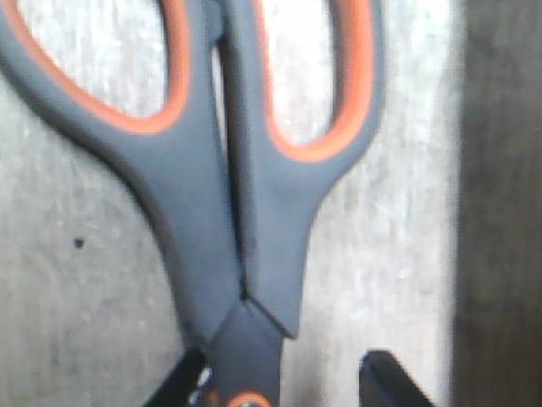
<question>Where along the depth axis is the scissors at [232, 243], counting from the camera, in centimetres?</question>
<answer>13.5 centimetres</answer>
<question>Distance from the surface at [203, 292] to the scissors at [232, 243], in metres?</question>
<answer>0.011 metres</answer>
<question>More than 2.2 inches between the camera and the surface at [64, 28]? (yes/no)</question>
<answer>yes</answer>
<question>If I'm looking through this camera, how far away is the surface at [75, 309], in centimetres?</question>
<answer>14.4 centimetres</answer>
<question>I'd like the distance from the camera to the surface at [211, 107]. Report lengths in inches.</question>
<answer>5.2 inches</answer>
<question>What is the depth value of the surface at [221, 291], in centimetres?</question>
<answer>13.6 centimetres</answer>
